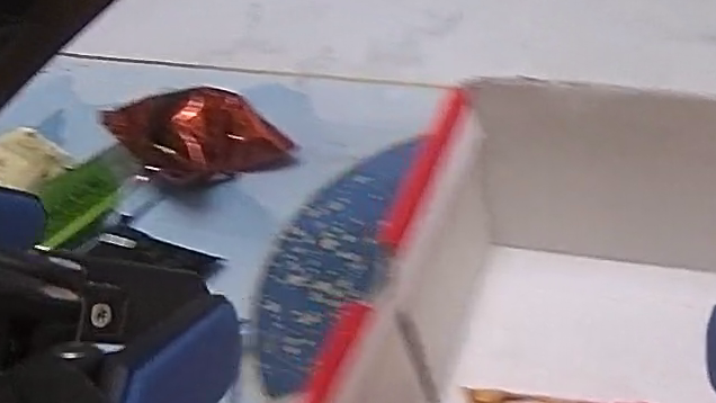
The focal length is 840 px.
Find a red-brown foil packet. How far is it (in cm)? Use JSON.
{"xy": [203, 134], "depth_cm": 46.4}
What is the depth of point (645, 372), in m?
0.364
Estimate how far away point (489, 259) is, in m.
0.425
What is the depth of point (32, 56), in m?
2.040
